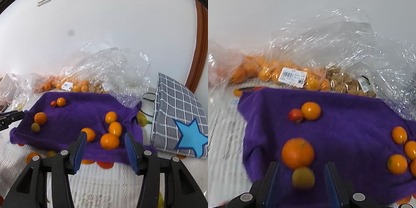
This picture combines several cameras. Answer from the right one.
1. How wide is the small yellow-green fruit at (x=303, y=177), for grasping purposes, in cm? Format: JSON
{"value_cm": 2.6}
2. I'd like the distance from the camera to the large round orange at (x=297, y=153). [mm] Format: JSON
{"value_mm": 194}
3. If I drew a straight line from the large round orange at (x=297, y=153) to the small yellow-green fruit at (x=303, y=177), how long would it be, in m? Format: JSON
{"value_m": 0.031}
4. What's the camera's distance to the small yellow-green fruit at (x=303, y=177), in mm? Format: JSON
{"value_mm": 177}
